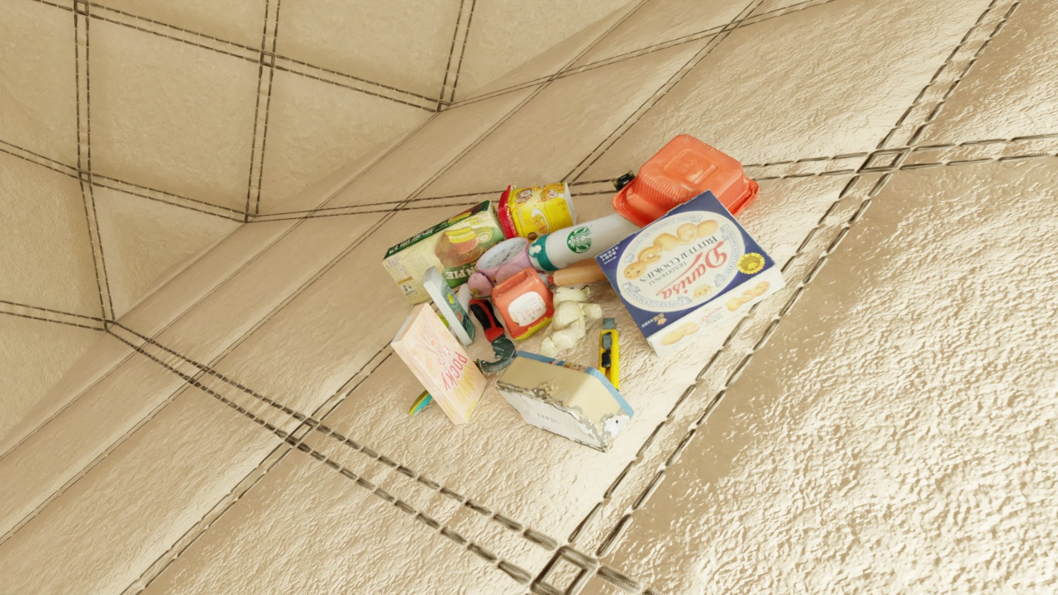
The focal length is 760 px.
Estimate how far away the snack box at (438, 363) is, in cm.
104.6
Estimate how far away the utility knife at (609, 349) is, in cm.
98.5
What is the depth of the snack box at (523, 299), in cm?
115.7
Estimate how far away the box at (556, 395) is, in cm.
89.7
